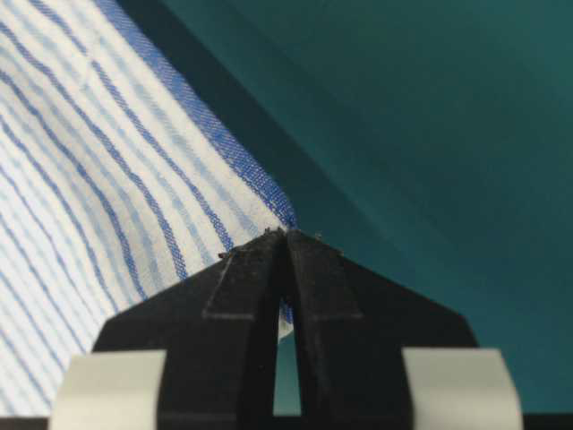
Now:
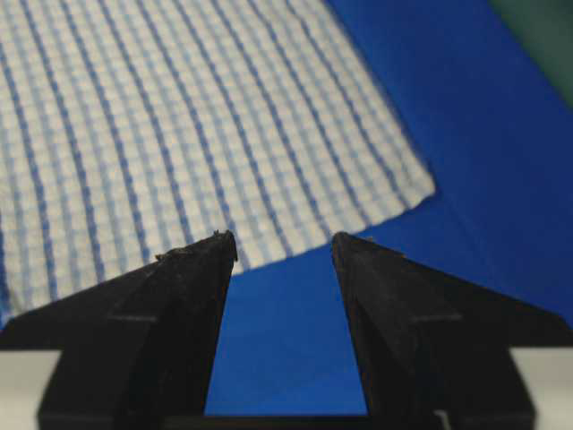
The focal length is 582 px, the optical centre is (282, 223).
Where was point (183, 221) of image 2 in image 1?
out of view
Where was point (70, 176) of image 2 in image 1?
out of view
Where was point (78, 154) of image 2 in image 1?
out of view
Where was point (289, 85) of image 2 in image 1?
out of view
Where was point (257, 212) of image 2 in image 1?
out of view
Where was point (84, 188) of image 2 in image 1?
out of view
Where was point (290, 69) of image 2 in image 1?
out of view
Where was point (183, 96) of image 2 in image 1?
out of view
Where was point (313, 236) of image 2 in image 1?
out of view
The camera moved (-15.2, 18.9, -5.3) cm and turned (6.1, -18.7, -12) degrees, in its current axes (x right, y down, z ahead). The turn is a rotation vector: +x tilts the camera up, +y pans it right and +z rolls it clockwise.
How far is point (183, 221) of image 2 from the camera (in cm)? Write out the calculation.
Match in image 1: out of view, so can't triangulate
Estimated depth ≈ 34.7 cm
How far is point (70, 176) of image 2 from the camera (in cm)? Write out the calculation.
Match in image 1: out of view, so can't triangulate
Estimated depth ≈ 35.8 cm
